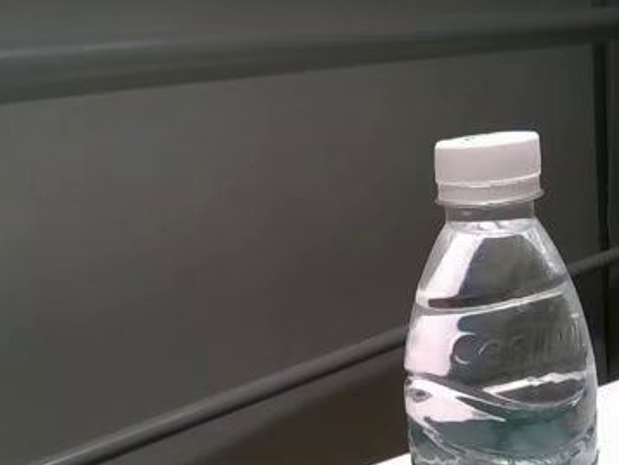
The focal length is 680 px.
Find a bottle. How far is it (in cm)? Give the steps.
Position in the image: (500, 358)
Edges: (406, 391), (595, 387)
Span in pixels = √((595 - 406)² + (391 - 387)²) = 189 px
Real span ≈ 5.9 cm
Distance = focal length × real span / span in pixels = 680 × 5.9 / 189 = 21.2 cm
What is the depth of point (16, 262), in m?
0.74
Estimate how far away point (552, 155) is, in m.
1.17
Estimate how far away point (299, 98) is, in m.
0.89
